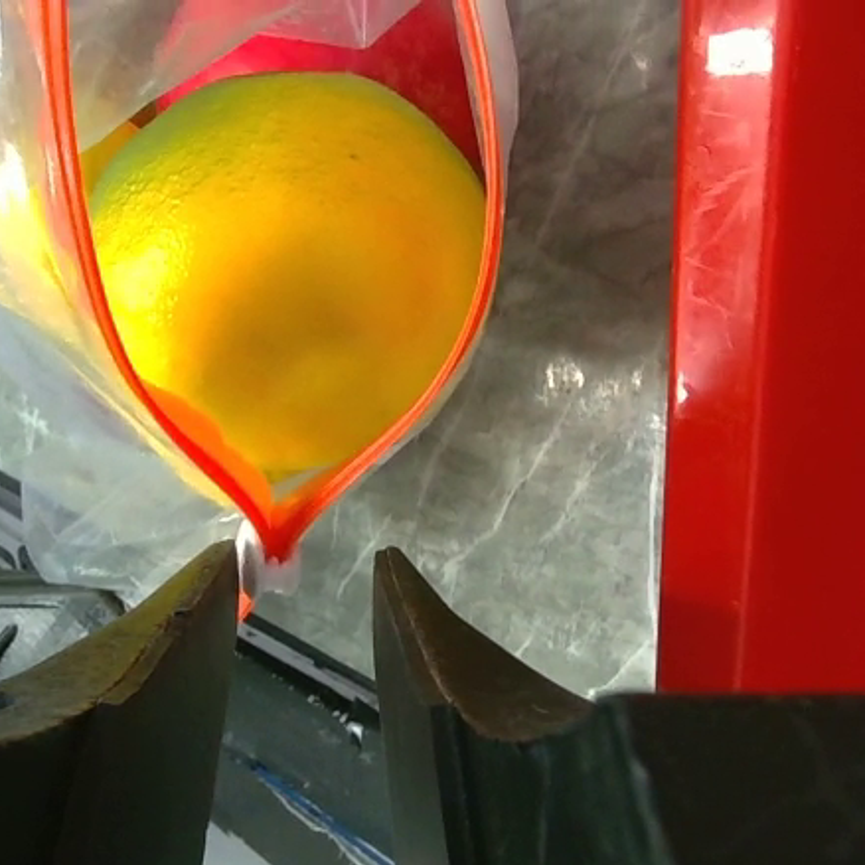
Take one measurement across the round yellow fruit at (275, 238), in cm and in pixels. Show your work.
Actual size ≈ 7.4 cm
Opposite edges: (156, 119), (424, 387)
Size in the image = √((424 - 156)² + (387 - 119)²) = 379 px
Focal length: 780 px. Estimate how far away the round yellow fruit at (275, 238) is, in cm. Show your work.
Depth = focal length × actual size / size in the image = 780 × 7.4 / 379 = 15.2 cm
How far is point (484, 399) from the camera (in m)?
0.23
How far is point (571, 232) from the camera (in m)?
0.20
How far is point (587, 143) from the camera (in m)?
0.19
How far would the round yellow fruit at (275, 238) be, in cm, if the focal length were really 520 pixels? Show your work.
Depth = focal length × actual size / size in the image = 520 × 7.4 / 379 = 10.2 cm
